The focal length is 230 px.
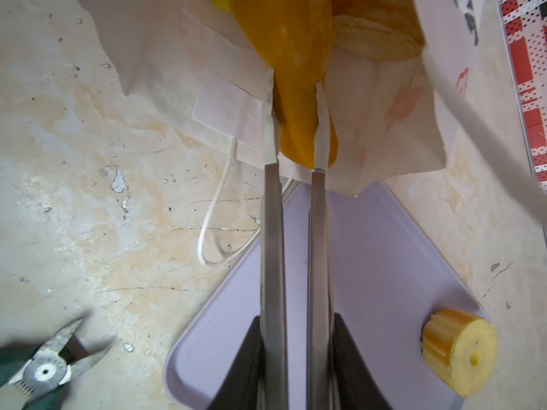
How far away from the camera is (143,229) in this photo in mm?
198

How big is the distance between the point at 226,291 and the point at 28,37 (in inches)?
8.95

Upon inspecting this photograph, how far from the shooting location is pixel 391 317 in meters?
0.274

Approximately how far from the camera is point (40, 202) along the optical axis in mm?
179

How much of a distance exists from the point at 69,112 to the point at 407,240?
348 millimetres

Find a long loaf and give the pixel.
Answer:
(287, 35)

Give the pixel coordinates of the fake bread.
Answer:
(297, 71)

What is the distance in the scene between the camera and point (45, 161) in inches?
7.05

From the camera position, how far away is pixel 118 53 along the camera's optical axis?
0.188 m

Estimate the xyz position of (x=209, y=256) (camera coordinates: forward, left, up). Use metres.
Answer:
(0.213, 0.056, -0.043)

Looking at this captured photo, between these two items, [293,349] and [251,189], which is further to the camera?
[251,189]

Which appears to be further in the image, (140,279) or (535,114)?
(535,114)

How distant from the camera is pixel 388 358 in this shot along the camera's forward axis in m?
0.276

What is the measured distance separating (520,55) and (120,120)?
593 mm

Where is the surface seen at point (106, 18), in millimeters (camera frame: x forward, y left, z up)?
(184, 126, 134)

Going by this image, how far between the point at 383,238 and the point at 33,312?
317 mm

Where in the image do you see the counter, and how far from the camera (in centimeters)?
(66,213), 18.4 centimeters

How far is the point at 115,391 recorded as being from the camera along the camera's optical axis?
0.648 ft

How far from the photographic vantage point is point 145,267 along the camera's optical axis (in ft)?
0.655

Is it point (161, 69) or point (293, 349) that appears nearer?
point (293, 349)

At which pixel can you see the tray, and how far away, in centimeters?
[386,248], 26.7 centimeters
